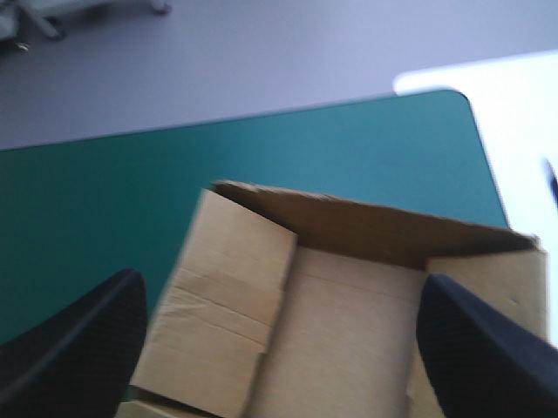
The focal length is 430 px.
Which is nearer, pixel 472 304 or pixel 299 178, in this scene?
pixel 472 304

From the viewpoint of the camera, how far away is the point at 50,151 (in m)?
0.66

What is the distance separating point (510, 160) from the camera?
47.5 centimetres

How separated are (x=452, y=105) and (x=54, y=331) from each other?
52.8 centimetres

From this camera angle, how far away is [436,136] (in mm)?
518

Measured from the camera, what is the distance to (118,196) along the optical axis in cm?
57.6

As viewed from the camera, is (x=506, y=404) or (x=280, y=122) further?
(x=280, y=122)

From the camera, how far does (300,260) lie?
0.46 meters

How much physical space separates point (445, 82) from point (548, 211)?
7.99 inches

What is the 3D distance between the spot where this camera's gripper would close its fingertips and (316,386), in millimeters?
316

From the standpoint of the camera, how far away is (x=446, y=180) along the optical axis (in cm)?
48.8

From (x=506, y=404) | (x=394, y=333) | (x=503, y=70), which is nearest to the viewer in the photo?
(x=506, y=404)

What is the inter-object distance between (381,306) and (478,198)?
6.30 inches

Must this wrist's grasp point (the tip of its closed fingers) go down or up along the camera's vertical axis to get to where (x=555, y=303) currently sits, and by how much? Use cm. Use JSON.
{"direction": "down", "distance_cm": 7.4}

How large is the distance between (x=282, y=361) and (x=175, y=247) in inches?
7.30

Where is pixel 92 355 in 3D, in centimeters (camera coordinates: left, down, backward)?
(3.9, 3.5, -9.1)

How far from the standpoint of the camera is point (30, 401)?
68mm

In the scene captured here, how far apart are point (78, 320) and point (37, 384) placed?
0.065 ft

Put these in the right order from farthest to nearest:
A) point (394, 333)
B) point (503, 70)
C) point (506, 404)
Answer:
point (503, 70) > point (394, 333) > point (506, 404)

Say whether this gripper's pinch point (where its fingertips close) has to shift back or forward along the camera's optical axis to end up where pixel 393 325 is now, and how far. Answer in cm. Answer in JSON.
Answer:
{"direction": "forward", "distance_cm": 28.9}

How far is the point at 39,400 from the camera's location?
0.233 feet

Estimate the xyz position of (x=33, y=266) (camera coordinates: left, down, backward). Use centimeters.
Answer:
(31.0, 9.9, -55.2)

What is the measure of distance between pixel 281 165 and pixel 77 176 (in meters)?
0.30

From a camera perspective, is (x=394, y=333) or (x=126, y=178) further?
(x=126, y=178)

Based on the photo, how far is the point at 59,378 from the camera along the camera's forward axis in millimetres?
78

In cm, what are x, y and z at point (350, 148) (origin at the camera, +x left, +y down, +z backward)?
(-9.0, -5.0, -53.7)

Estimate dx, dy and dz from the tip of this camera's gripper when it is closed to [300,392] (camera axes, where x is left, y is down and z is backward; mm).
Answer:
(-19, 155, -277)
